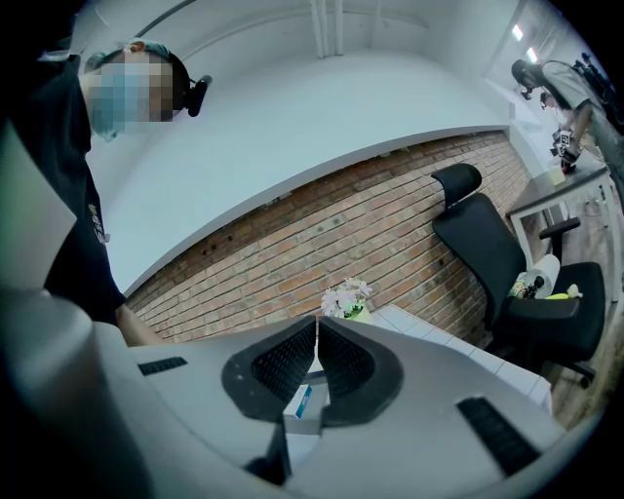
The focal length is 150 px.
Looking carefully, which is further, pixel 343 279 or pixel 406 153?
pixel 406 153

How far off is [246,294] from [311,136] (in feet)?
2.716

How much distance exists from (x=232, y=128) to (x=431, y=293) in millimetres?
1377

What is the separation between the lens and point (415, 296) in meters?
0.583

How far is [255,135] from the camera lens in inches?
24.82

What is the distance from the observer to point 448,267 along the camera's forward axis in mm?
581

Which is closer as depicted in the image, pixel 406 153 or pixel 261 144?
pixel 261 144

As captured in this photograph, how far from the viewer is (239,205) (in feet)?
1.978

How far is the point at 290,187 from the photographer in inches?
25.65

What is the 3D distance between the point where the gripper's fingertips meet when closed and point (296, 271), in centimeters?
56.4

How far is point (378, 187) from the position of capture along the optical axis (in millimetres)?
682

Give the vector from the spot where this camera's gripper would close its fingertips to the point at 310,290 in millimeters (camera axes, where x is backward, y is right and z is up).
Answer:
(-536, -8, -146)

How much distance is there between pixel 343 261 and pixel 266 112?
0.933 metres

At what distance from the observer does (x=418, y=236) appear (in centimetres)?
62.4

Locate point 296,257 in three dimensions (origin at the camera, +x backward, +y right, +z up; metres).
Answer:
(-0.673, -0.078, -0.053)

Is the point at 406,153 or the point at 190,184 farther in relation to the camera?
the point at 406,153

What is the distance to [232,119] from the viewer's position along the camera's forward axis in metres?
0.666

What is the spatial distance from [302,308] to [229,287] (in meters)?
0.394

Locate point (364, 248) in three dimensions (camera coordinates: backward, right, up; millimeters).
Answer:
(-646, 227, -8)

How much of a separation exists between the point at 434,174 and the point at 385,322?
2.177 ft

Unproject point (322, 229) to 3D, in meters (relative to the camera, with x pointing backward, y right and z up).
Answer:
(-0.680, 0.039, 0.079)

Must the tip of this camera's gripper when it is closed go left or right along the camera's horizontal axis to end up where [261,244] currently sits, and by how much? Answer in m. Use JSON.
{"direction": "left", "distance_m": 0.249}

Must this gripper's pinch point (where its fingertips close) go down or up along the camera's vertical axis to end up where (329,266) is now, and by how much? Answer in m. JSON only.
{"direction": "down", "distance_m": 0.037}

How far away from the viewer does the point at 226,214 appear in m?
0.620

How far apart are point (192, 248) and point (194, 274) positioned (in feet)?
0.531
